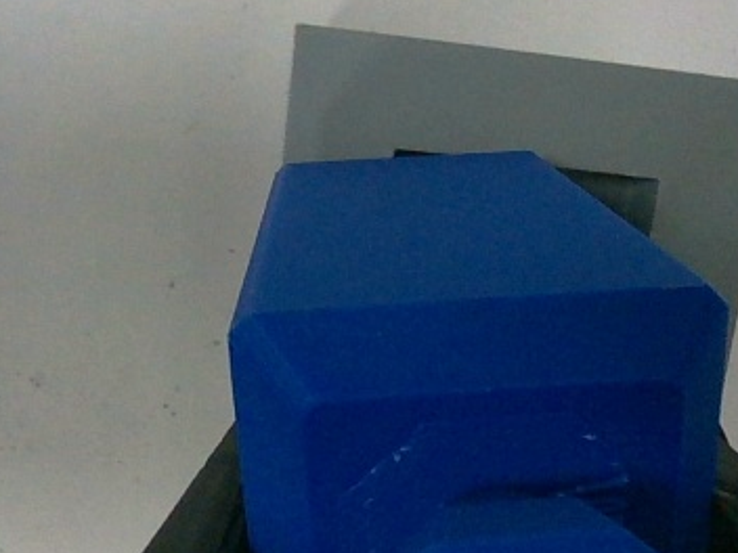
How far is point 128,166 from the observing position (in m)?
0.225

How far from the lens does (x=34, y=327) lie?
9.16 inches

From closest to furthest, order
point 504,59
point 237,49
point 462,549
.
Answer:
1. point 462,549
2. point 504,59
3. point 237,49

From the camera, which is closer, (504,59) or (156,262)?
(504,59)

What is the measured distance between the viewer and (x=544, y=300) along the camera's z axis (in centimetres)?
7.5

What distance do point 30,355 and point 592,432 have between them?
198mm

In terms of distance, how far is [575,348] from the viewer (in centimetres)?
7.3

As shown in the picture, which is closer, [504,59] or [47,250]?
[504,59]

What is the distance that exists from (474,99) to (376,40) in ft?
0.070

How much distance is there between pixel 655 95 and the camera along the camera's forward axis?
6.14 inches

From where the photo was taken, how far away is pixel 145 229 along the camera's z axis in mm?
229

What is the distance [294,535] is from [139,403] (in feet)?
0.572

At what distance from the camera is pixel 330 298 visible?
0.077 m

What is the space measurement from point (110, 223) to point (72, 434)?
0.063 metres

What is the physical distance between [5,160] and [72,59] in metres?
0.033

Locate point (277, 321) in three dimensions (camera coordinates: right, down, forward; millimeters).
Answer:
(-8, 4, 74)

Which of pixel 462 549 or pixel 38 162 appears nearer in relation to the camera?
pixel 462 549

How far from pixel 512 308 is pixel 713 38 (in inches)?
7.35

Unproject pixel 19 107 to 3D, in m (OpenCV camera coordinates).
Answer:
(-0.094, -0.046, 0.221)

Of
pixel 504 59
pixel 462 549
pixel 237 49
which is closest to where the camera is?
pixel 462 549

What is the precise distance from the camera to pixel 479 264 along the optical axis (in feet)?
0.279

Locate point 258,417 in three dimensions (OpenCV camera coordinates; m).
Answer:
(-0.010, 0.013, 0.076)

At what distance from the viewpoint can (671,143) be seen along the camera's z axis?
158mm
